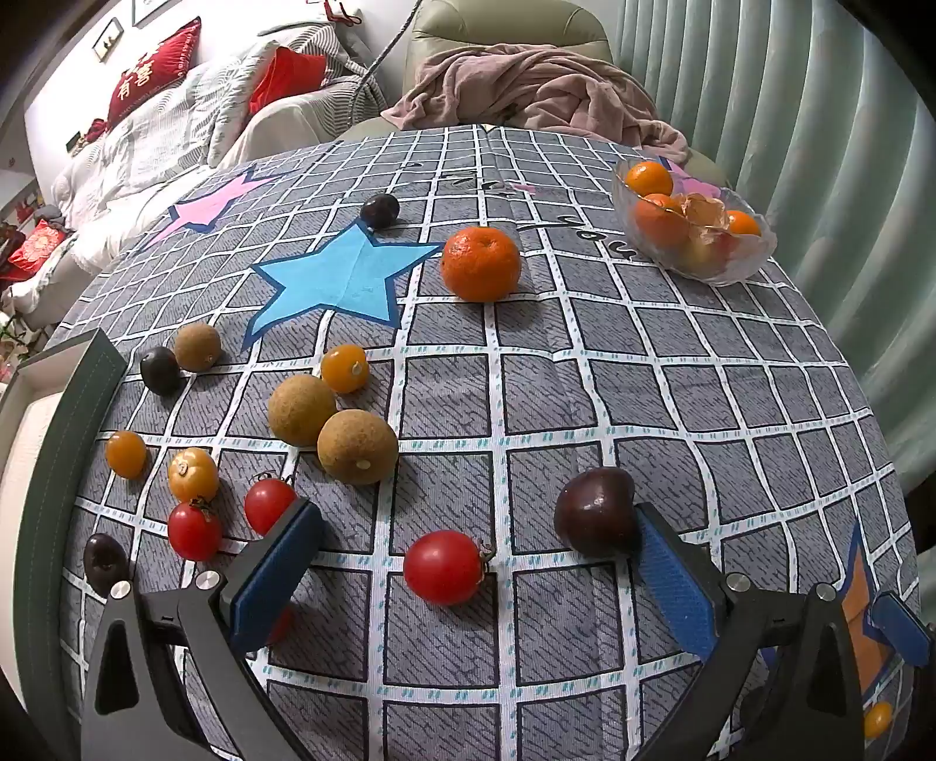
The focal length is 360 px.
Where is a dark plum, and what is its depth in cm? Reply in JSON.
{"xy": [595, 511], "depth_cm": 9.6}
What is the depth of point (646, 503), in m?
0.102
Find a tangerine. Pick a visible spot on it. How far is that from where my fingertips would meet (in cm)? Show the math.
Where the fingertips would meet: at (471, 494), depth ≈ 13.1 cm
Tangerine: at (481, 262), depth ≈ 15.4 cm
Forward = object depth - fingertip depth = 15.4 - 13.1 = 2.3 cm
Right of the fingertips ≈ 0.5 cm
Down from the fingertips ≈ -9.7 cm
Total distance = √(forward² + right² + down²) = √(2.3² + 0.5² + (-9.7)²) = 10.0 cm
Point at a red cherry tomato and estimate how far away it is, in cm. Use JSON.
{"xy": [445, 566], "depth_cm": 8.8}
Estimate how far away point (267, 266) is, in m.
0.203
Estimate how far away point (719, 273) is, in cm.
18.2
